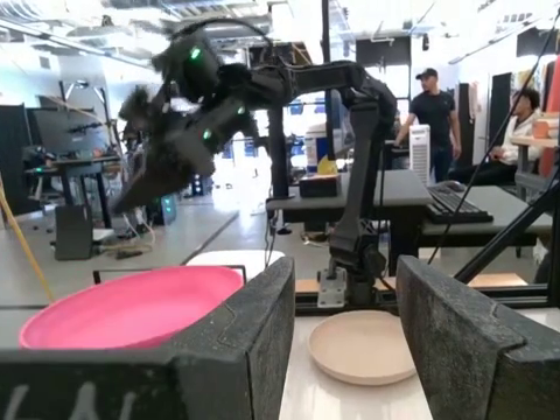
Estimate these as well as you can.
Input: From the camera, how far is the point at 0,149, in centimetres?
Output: 438.3
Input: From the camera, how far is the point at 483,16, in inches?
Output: 181.6
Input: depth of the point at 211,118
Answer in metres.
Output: 0.457
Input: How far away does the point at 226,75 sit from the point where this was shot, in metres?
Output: 0.461
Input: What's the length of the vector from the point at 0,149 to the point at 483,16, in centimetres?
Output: 594.5
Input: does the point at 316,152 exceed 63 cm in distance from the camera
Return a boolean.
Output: true
